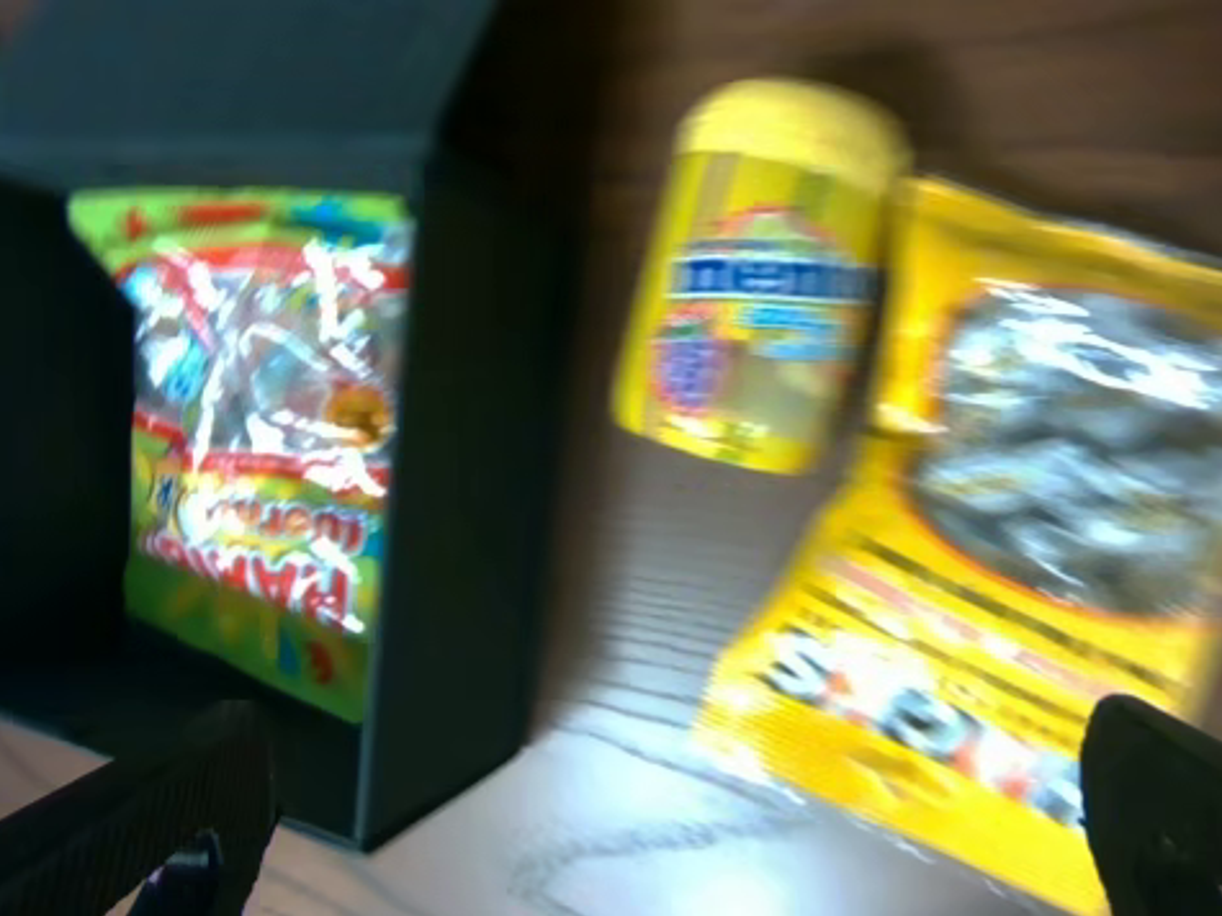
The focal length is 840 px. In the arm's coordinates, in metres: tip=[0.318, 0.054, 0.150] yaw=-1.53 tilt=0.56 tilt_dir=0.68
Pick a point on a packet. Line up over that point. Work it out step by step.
Packet: at (263, 271)
Where the gripper would land: (839, 601)
Gap right in the picture ≈ -0.188 m
Gap up in the picture ≈ 0.099 m
Picture right, in the arm's axes = (cos(yaw), sin(yaw)) = (cos(-1.53), sin(-1.53)) = (0.041, -0.999)
Picture up, in the arm's axes = (-sin(yaw), cos(yaw)) = (0.999, 0.041)
Move = gap right × picture right + gap up × picture up = -0.188 × (0.041, -0.999) + 0.099 × (0.999, 0.041) = (0.091, 0.192) m
Goal = tip + move = (0.318, 0.054) + (0.091, 0.192) = (0.409, 0.246) m
Distance to move = √(0.091² + 0.192²) = 0.212 m
Lined up already (within 0.02 m)? 0.212 ≥ 0.02, so no
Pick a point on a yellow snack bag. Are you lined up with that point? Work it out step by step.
Yellow snack bag: at (1115, 376)
Where the gripper would land: (839, 601)
Gap right in the picture ≈ 0.063 m
Gap up in the picture ≈ 0.055 m
Picture right, in the arm's axes = (cos(yaw), sin(yaw)) = (cos(-1.53), sin(-1.53)) = (0.041, -0.999)
Picture up, in the arm's axes = (-sin(yaw), cos(yaw)) = (0.999, 0.041)
Move = gap right × picture right + gap up × picture up = 0.063 × (0.041, -0.999) + 0.055 × (0.999, 0.041) = (0.058, -0.061) m
Goal = tip + move = (0.318, 0.054) + (0.058, -0.061) = (0.376, -0.007) m
Distance to move = √(0.058² + (-0.061)²) = 0.084 m
Lined up (within 0.02 m)? 0.084 ≥ 0.02, so no
